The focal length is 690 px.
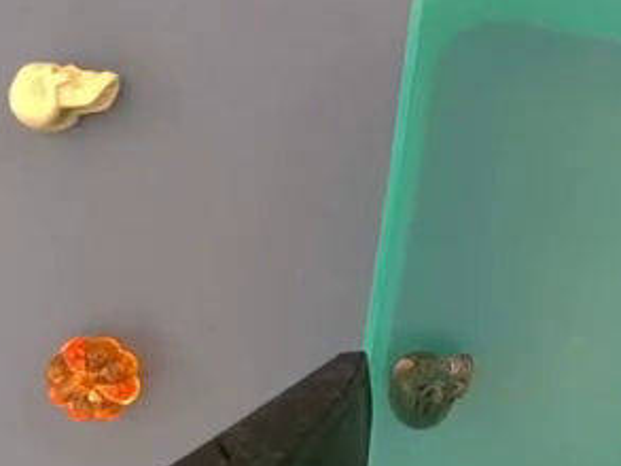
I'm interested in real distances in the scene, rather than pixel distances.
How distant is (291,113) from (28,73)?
0.062 meters

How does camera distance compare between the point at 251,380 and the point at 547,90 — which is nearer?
the point at 547,90

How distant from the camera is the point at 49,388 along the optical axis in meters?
0.204

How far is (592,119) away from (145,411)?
150mm

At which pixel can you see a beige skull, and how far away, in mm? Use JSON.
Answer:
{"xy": [64, 96], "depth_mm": 183}

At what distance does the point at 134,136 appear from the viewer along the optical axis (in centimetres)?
19.5

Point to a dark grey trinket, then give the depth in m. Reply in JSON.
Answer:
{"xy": [429, 388], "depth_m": 0.190}

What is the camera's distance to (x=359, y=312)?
0.195 meters

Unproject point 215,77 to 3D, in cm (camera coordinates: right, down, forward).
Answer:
(-2.3, -4.0, 19.0)

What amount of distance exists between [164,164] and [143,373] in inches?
2.32

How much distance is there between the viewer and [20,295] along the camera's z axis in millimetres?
205

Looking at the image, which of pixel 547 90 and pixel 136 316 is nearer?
pixel 547 90

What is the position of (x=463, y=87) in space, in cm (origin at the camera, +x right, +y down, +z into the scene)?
(4.1, -3.9, 18.2)

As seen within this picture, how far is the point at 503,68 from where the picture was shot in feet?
0.592

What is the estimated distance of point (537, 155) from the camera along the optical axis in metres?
0.183

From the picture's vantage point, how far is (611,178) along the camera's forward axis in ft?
0.597

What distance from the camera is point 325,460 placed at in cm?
8.1

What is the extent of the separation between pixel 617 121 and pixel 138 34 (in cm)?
12.8
